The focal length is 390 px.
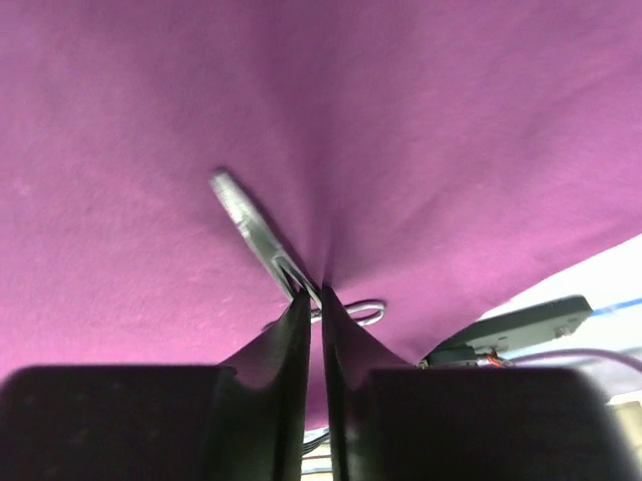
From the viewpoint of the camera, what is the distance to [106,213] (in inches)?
3.40

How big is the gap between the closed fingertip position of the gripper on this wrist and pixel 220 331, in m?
0.05

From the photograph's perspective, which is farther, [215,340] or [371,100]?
[215,340]

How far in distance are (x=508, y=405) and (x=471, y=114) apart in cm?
6.3

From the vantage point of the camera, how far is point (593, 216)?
13.1 cm

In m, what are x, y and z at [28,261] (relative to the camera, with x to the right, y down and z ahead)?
(-0.073, 0.006, 0.097)

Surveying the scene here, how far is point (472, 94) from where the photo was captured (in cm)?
7.4

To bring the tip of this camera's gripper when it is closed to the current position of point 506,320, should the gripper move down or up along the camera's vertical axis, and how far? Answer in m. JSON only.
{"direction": "down", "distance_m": 0.028}

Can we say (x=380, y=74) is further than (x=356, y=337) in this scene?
No

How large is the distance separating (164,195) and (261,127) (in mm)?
28

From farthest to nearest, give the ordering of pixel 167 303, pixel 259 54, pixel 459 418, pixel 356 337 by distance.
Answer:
pixel 167 303
pixel 356 337
pixel 259 54
pixel 459 418

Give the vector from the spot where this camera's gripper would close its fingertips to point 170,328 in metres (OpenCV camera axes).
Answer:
(-0.057, 0.015, 0.004)

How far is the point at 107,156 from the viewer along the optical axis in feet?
0.24

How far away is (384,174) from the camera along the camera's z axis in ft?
0.30

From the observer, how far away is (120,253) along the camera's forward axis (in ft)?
0.33

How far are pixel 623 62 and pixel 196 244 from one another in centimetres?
10.2

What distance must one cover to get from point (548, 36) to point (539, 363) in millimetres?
327

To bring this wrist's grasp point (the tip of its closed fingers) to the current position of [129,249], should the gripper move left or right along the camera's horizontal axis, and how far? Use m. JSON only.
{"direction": "left", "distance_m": 0.047}

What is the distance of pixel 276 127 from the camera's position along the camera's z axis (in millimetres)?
73

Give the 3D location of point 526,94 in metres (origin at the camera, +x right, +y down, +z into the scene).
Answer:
(0.042, -0.029, 0.077)

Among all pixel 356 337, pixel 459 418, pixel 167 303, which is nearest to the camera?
pixel 459 418

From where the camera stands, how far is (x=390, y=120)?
7.7 centimetres

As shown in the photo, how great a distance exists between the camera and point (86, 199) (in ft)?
0.27

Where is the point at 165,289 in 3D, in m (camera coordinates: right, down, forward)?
(-0.048, 0.016, 0.123)

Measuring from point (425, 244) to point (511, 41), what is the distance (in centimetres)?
7.1

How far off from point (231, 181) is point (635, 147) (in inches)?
4.04
